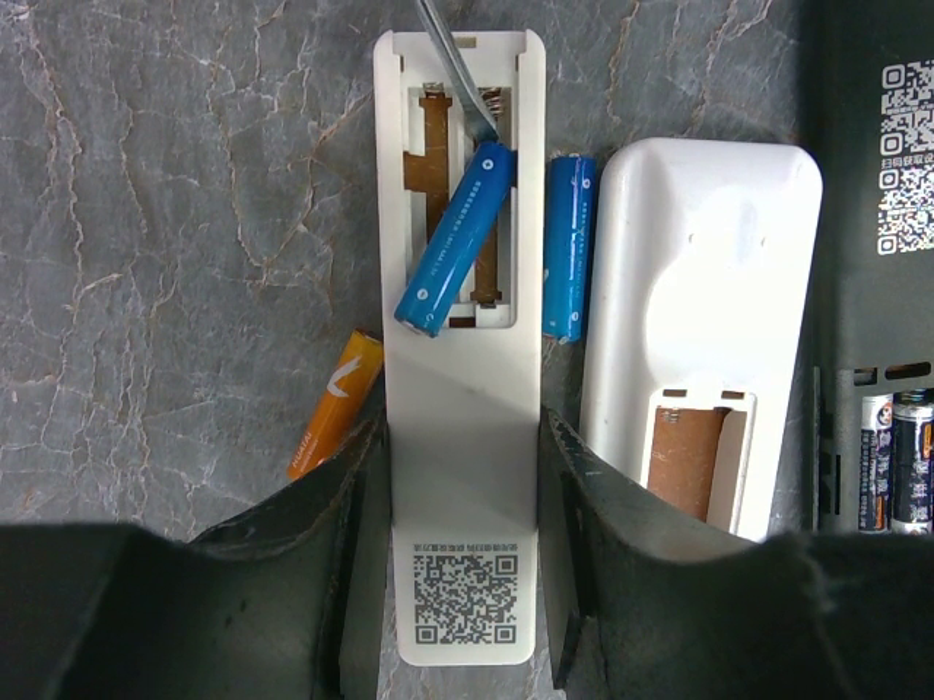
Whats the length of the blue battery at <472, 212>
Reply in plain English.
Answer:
4.2 cm or so.
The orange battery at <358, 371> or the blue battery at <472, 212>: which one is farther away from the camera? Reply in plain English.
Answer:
The orange battery, it's more distant.
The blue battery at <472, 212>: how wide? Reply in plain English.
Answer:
That'd be about 1.0 cm.
